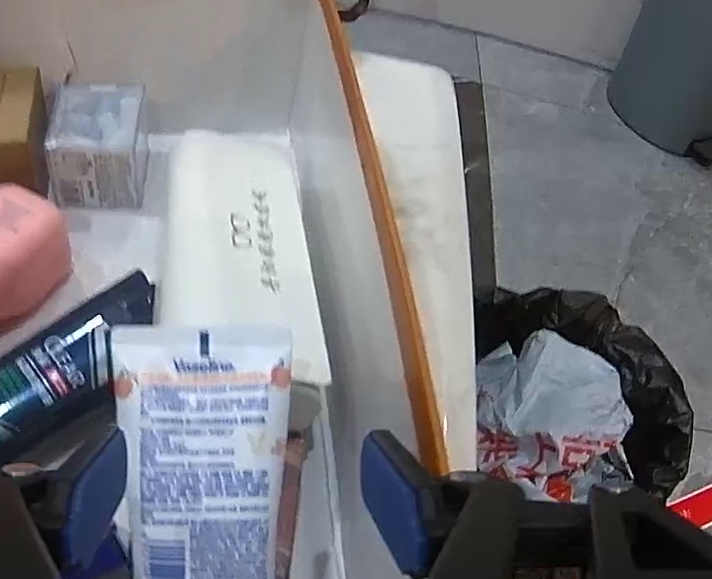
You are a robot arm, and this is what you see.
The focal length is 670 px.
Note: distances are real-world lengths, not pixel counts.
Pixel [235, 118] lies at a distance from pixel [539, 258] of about 67.0 centimeters.
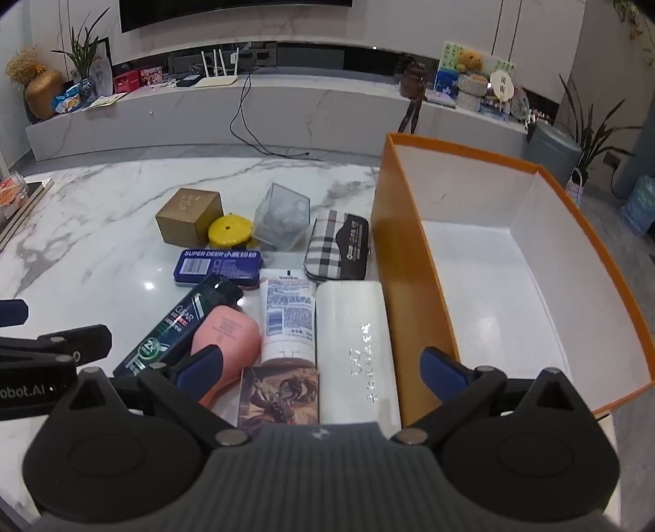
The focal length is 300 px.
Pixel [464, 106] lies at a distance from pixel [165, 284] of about 139.2 centimeters.
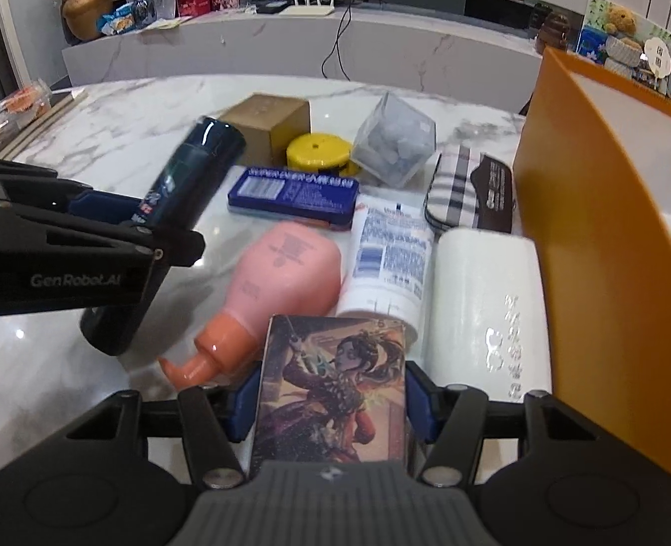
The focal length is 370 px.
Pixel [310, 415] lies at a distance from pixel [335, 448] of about 1.2 centimeters.
